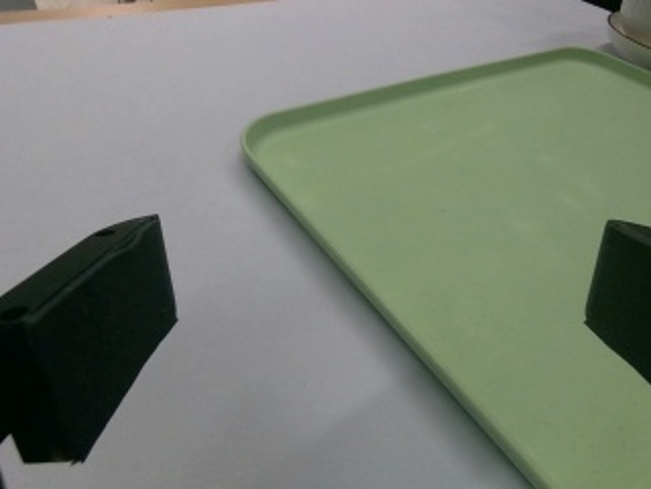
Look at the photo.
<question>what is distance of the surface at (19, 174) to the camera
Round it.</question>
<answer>Roughly 0.23 m.</answer>
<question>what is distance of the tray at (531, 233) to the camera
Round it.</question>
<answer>Roughly 0.23 m.</answer>
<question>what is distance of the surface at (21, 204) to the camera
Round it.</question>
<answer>Roughly 0.22 m.</answer>
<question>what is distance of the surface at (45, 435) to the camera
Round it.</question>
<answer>Roughly 0.06 m.</answer>
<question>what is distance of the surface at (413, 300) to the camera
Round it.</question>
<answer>Roughly 0.19 m.</answer>
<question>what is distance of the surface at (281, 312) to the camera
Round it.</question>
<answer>Roughly 0.18 m.</answer>
